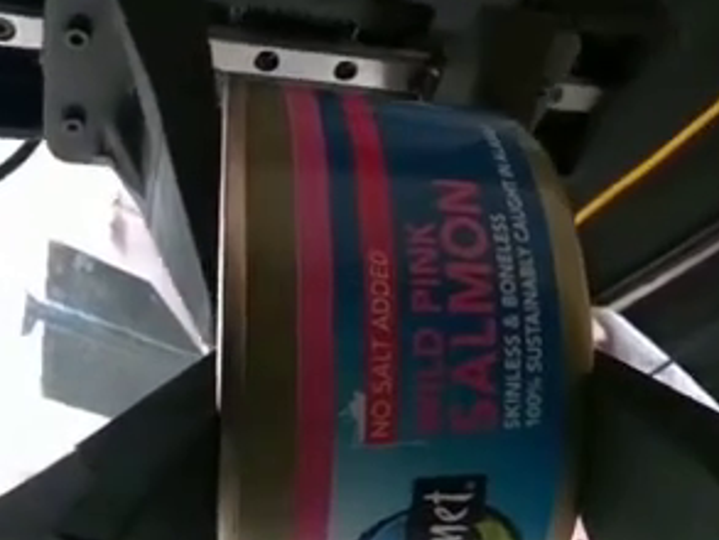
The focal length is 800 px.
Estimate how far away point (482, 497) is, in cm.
9.2
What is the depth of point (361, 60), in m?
0.190
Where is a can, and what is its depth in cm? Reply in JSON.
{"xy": [401, 293], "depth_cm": 9.0}
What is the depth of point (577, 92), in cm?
18.8
